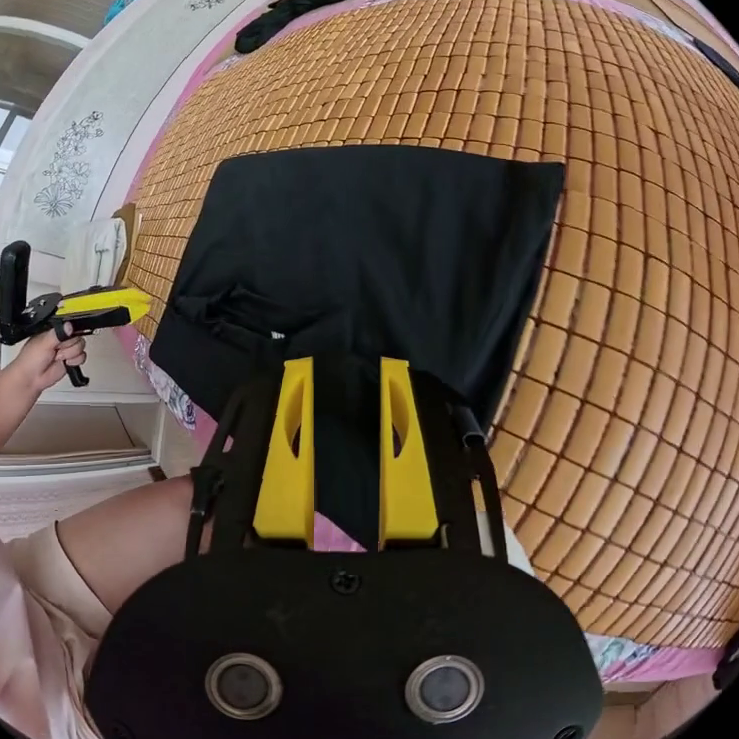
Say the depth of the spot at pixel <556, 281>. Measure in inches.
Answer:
6.7in.
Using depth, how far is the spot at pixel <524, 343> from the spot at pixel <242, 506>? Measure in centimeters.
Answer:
18.8cm.
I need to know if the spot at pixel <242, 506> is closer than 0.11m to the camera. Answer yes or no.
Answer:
Yes.
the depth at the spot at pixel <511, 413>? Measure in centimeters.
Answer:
17.9cm.
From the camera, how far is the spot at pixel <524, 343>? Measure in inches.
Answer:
7.0in.
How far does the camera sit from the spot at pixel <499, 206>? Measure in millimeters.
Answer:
182mm.
